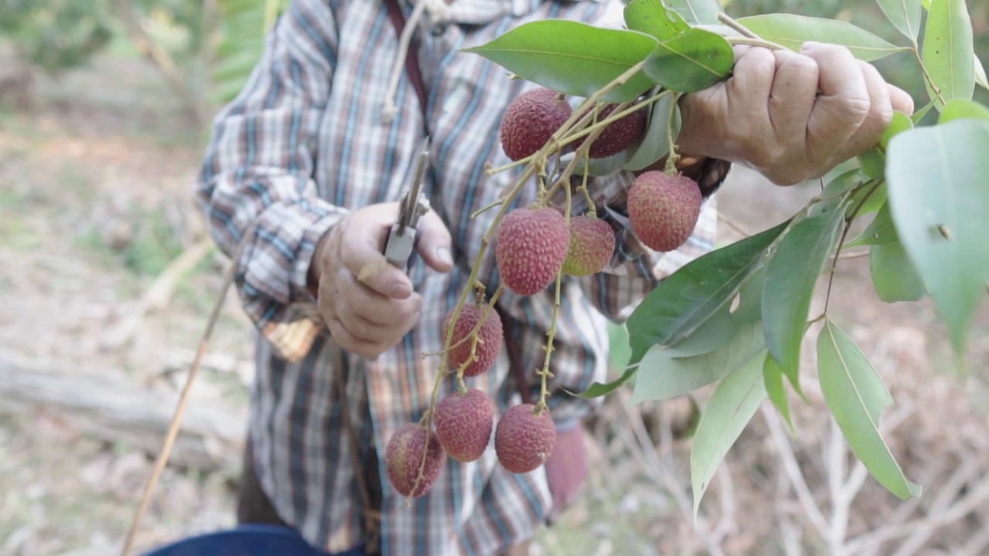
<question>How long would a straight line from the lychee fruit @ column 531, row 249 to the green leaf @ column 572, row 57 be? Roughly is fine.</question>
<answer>0.09 m.</answer>
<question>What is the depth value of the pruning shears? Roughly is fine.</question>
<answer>0.52 m.</answer>
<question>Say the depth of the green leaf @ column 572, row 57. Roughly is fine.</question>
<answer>0.44 m.</answer>
